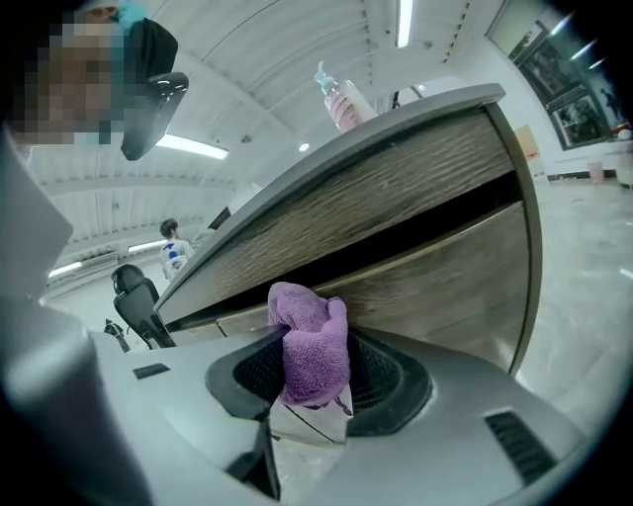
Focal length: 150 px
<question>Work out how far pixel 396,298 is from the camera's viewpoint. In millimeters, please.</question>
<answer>~102 millimeters</answer>
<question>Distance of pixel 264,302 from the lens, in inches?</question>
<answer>~5.7 inches</answer>
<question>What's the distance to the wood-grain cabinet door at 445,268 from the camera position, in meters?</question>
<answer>~0.085 meters</answer>
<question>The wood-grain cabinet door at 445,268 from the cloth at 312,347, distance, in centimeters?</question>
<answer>~10.3 centimeters</answer>
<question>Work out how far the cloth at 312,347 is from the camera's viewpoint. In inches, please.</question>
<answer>~3.2 inches</answer>
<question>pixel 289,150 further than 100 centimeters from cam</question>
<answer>yes</answer>
